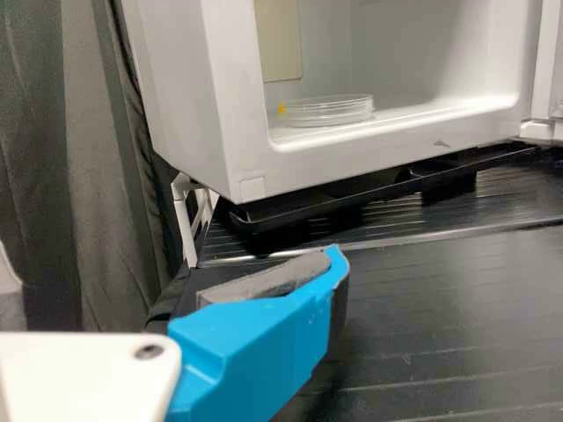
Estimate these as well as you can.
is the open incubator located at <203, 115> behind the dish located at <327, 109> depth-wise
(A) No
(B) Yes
A
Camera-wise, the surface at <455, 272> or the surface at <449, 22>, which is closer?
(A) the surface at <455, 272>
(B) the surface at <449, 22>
A
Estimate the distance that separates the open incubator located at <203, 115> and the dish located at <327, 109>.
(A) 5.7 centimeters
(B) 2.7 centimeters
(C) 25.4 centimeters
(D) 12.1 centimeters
D
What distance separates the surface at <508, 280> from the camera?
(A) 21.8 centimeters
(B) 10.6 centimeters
A
